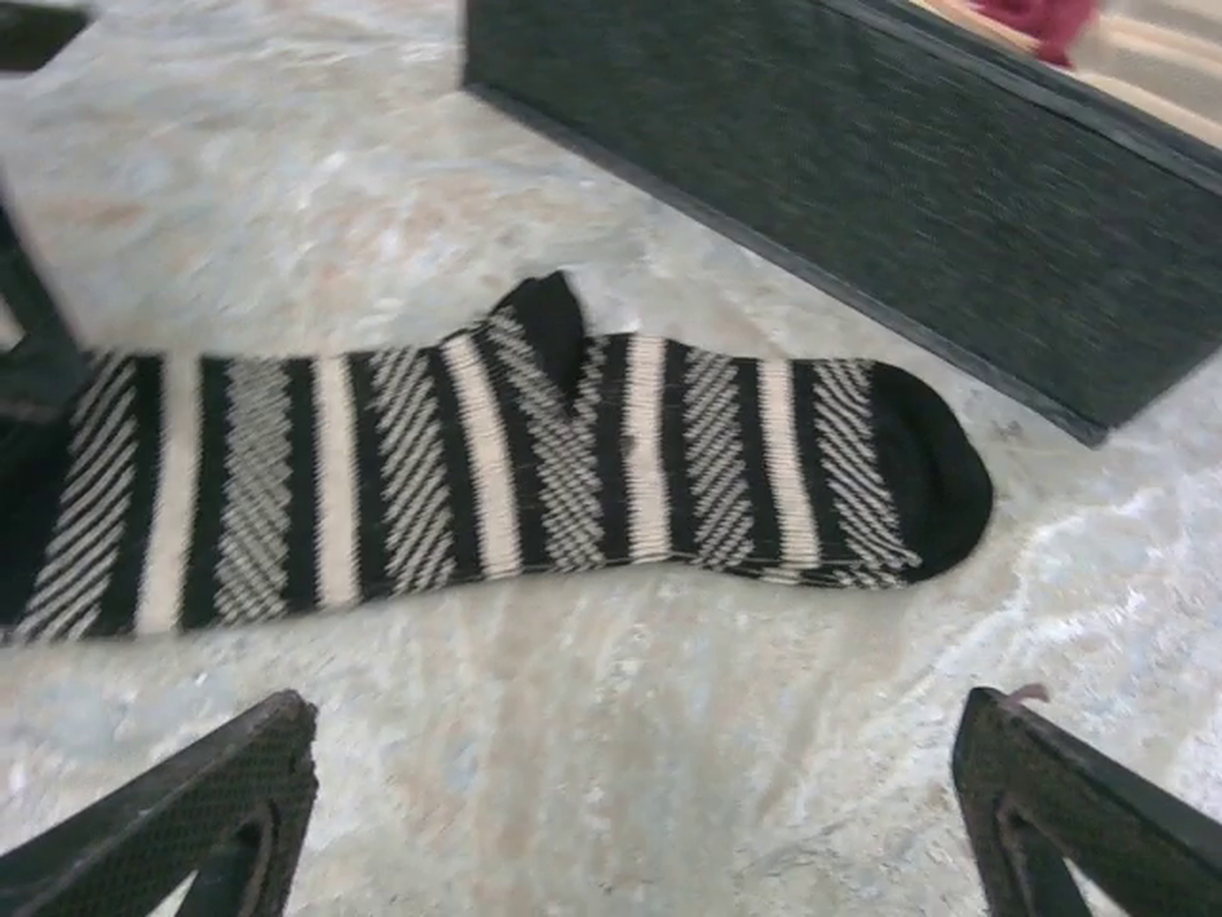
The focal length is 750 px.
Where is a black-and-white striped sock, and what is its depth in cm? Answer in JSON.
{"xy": [214, 491], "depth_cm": 20.3}
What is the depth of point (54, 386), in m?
0.167
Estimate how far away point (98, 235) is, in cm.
25.8
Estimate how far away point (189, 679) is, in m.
0.185
